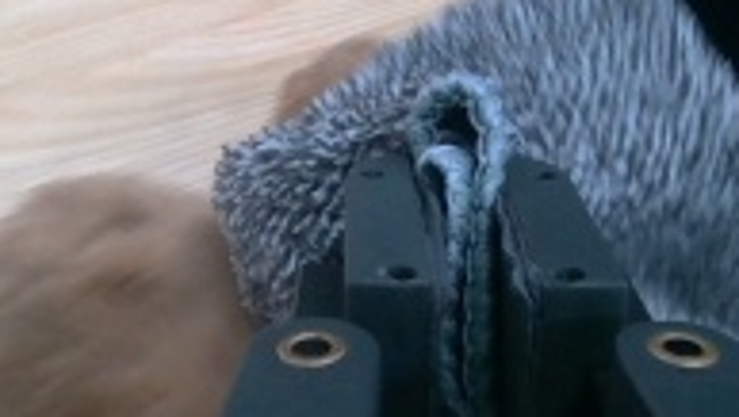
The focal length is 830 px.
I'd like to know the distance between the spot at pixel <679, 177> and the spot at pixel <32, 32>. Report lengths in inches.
8.0

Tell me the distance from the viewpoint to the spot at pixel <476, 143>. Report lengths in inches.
4.4

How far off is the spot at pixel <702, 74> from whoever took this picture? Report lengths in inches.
5.0

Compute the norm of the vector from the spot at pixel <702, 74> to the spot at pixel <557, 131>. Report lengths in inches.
1.0

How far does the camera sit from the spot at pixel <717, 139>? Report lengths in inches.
5.0

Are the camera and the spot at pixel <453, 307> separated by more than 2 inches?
Yes

